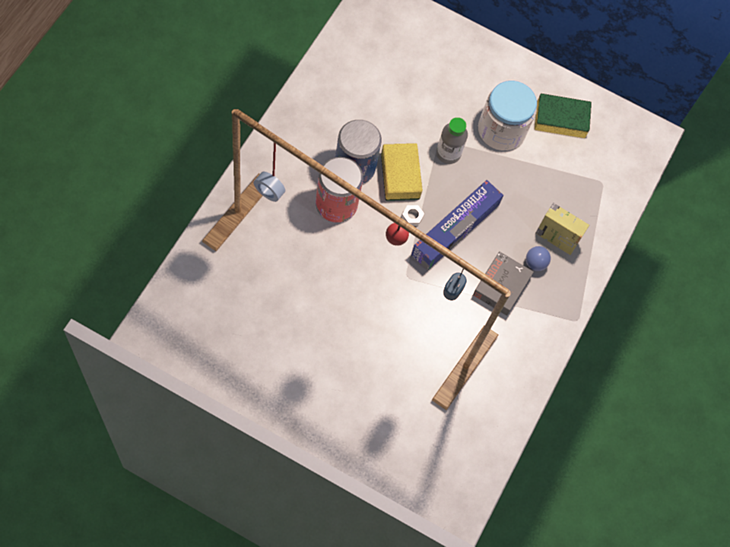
Q1. camera to the sponge at [401, 172] distance pls
A1. The camera sees the sponge at [401, 172] at a depth of 2.06 m.

Q2. From this vantage point, how far off is the can at [334, 196]?
A2. The estimated depth of the can at [334, 196] from the camera is 1.95 m.

Q3. Which one is deeper in the image, the spot at [36, 224] or the spot at [503, 93]?
A3. Ranking the spot at [503, 93] and the spot at [36, 224] by depth, the farther comes out as the spot at [36, 224].

Q4. From the camera, how far is the ball at [537, 258]?
A4. The ball at [537, 258] lies at roughly 2.01 m from the camera.

Q5. How far off is the sponge at [401, 172] from the spot at [134, 300]?
A5. The 3D distance between the spot at [134, 300] and the sponge at [401, 172] comes to 0.90 m.

Q6. From the camera, how far is the spot at [417, 253]?
A6. From the lens, the spot at [417, 253] is about 2.01 m away.

Q7. is the spot at [78, 485] more distant from the lens than the spot at [541, 101]
Reply YES or NO.
A7. YES

